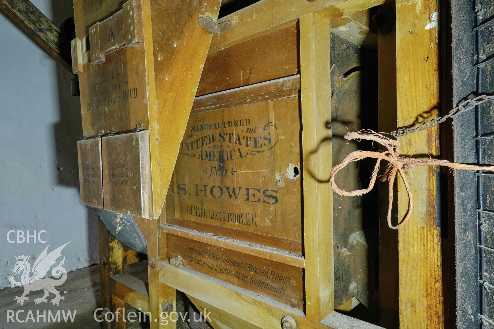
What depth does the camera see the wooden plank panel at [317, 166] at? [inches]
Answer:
33.2in.
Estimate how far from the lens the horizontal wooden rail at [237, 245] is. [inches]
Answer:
39.7in.
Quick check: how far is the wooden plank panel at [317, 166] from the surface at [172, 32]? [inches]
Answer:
17.9in.
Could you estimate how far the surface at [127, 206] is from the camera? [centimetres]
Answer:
90.0cm.
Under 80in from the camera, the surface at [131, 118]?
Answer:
Yep.
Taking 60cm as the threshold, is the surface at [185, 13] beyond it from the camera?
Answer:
Yep.
